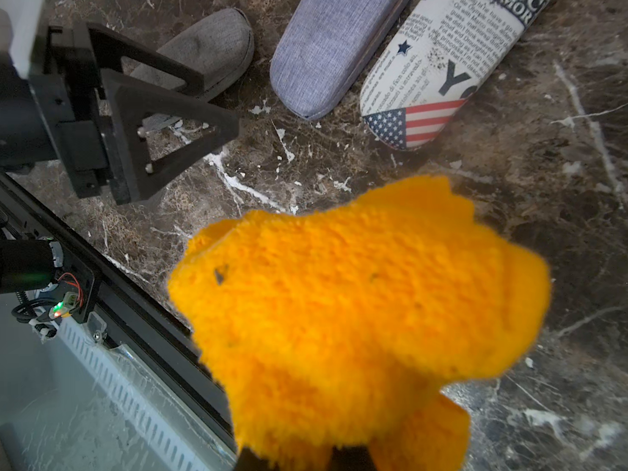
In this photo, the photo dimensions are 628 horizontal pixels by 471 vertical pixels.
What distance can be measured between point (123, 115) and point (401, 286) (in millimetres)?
154

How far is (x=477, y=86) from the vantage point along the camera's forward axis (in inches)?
6.86

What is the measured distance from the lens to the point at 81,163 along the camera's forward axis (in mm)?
152

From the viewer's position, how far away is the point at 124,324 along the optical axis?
0.340m

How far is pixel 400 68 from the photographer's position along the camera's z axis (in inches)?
7.03

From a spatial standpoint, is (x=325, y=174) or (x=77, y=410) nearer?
(x=325, y=174)

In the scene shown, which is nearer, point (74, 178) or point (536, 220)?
point (74, 178)

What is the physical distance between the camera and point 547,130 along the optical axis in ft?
0.590

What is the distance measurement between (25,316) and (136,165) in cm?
38.8

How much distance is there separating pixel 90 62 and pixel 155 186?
0.074 m

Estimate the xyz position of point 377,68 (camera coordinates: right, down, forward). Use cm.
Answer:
(4.2, -10.3, 18.7)

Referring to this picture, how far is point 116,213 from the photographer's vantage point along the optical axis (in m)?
0.346

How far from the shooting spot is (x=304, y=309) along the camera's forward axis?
0.065 m

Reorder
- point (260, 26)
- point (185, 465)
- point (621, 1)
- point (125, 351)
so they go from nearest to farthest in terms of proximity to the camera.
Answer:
point (621, 1)
point (260, 26)
point (185, 465)
point (125, 351)

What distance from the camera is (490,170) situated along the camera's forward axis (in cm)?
19.2

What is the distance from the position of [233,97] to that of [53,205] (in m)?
0.344

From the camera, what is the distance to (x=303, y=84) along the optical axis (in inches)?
8.28

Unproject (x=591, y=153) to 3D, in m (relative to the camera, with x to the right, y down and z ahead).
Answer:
(0.163, -0.045, 0.172)

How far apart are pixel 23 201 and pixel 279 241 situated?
0.587 m

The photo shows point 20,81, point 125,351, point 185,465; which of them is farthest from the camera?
point 125,351

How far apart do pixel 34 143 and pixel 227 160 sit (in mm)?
145

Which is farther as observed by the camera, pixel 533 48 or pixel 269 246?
pixel 533 48

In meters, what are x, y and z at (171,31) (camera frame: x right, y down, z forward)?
(-0.163, -0.216, 0.311)
